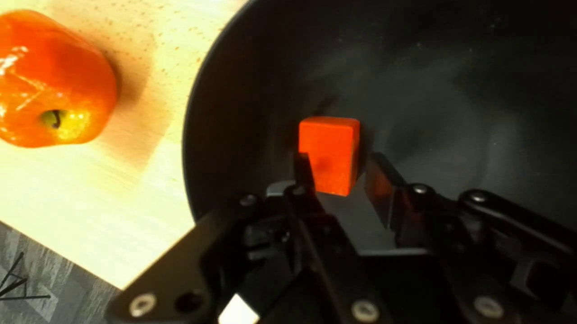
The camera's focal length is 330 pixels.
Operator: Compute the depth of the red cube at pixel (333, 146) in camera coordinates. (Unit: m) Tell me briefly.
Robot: The camera is 0.166 metres from the red cube at pixel (333, 146).
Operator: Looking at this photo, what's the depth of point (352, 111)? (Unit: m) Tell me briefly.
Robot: It's about 0.182 metres away.
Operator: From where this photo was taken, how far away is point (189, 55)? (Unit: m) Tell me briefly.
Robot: The camera is 0.210 metres from point (189, 55).
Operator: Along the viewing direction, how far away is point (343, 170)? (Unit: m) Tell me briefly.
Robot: 0.168 metres.
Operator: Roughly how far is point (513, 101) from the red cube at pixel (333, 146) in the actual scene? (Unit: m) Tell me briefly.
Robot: It's about 0.085 metres.
